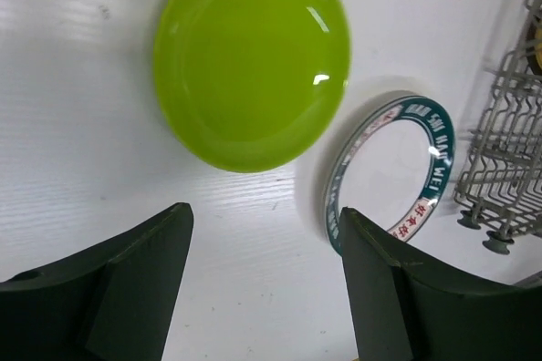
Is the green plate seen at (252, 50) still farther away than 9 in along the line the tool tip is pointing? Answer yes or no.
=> no
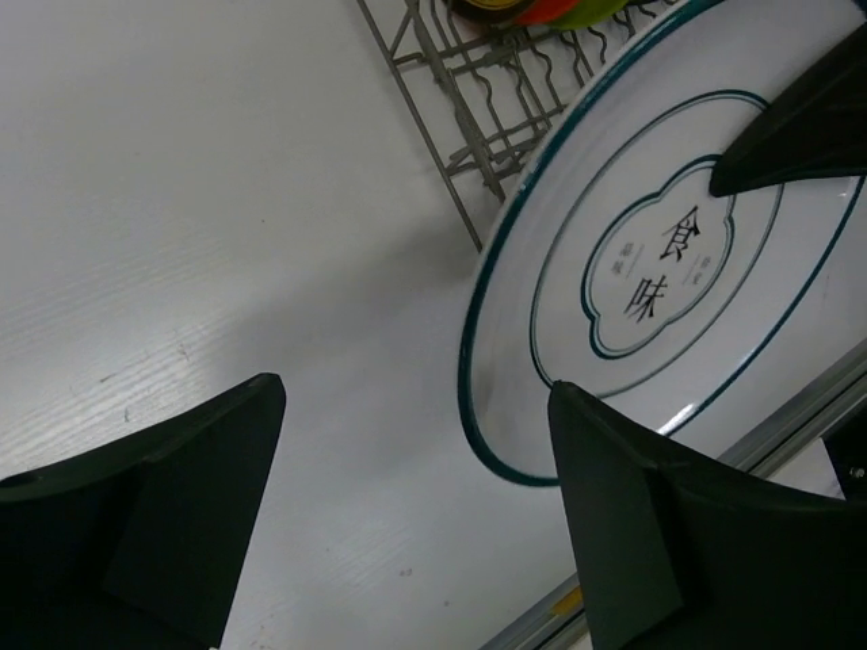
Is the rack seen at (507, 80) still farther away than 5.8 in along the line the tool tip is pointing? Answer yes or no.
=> yes
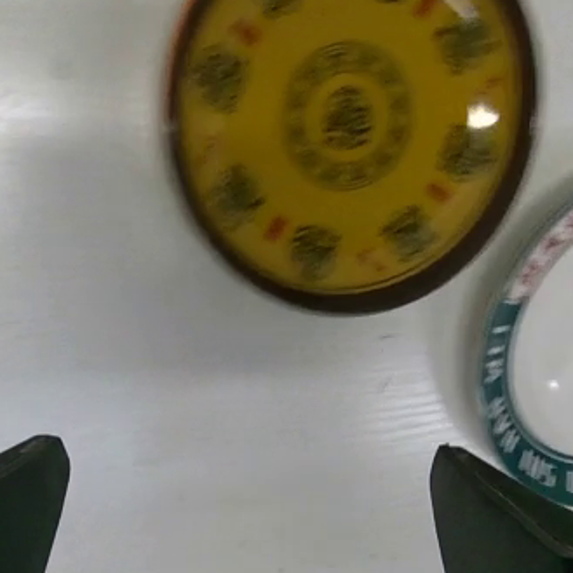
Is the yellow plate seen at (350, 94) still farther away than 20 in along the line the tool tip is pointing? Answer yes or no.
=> no
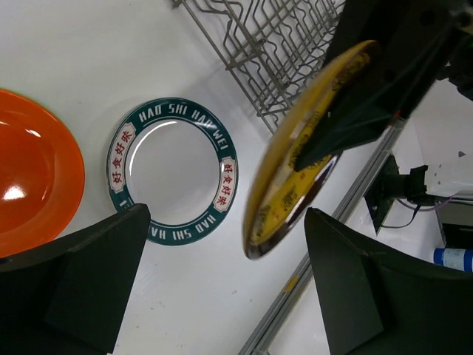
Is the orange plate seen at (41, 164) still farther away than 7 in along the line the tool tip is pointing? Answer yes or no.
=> no
